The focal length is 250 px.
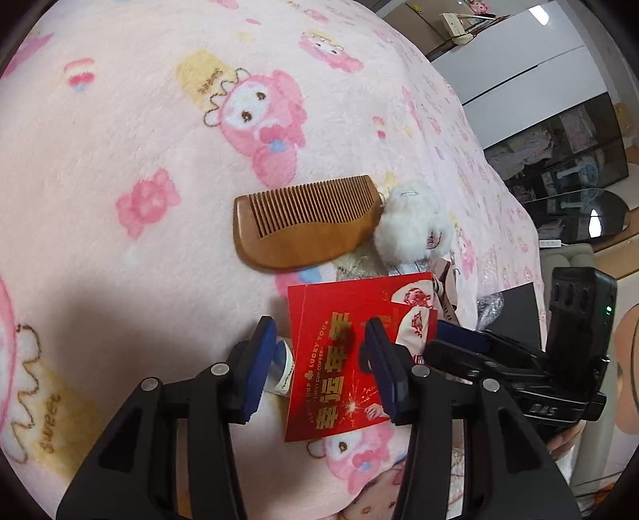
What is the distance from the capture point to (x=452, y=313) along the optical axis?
0.641 feet

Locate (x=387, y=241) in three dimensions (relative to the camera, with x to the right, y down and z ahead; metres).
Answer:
(0.043, -0.013, 0.149)

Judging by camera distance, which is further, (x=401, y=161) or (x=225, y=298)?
(x=401, y=161)

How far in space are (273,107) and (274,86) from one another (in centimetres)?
2.1

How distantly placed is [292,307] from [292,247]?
0.114 feet

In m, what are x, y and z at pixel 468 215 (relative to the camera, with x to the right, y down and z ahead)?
(0.270, -0.082, 0.377)

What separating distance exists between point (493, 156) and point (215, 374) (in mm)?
2133

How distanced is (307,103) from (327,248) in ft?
0.35

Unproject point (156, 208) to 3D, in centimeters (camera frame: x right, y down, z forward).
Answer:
(-6.6, -2.2, 8.4)

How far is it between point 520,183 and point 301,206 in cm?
219.8

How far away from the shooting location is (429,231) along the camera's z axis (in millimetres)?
167

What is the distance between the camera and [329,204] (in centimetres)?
15.1

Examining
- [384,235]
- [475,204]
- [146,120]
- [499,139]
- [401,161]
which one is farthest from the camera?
[499,139]

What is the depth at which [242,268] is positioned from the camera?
0.370 ft

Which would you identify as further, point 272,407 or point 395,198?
point 395,198

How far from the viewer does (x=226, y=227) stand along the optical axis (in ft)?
0.36

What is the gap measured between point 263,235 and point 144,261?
60 mm

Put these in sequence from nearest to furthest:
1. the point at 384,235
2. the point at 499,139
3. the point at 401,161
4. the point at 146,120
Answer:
the point at 146,120, the point at 384,235, the point at 401,161, the point at 499,139

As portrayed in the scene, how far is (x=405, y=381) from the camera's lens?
7.0 cm

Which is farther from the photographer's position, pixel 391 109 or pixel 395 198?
pixel 391 109

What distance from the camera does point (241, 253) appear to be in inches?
4.46

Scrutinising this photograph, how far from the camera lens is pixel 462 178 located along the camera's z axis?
41.8cm

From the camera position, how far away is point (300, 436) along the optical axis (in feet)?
0.34
